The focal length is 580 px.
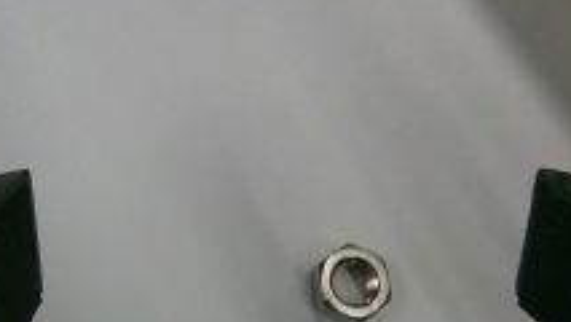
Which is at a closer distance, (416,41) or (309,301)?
(309,301)

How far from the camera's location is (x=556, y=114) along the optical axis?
0.217 meters

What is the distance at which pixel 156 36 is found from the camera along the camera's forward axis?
20.2 centimetres

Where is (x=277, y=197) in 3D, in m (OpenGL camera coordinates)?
(-0.003, -0.012, -0.189)

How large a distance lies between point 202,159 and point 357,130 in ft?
0.178

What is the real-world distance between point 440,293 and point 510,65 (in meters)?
0.090

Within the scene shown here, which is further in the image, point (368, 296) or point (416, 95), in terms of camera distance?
point (416, 95)

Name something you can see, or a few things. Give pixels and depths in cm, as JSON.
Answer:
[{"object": "small steel hex nut", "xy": [355, 283], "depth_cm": 18.3}]

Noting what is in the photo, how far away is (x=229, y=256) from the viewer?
0.180 meters

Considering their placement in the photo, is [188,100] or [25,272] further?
[188,100]

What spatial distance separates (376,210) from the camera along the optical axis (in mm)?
193

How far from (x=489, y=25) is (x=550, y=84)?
0.101 feet

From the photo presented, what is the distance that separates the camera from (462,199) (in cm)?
19.9

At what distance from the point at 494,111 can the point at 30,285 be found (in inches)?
6.80

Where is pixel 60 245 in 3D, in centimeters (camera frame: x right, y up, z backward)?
(-6.9, -2.6, -17.2)

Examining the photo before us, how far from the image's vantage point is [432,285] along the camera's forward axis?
187 mm

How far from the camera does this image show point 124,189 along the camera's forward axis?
18.1cm

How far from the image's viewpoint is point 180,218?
0.181 m
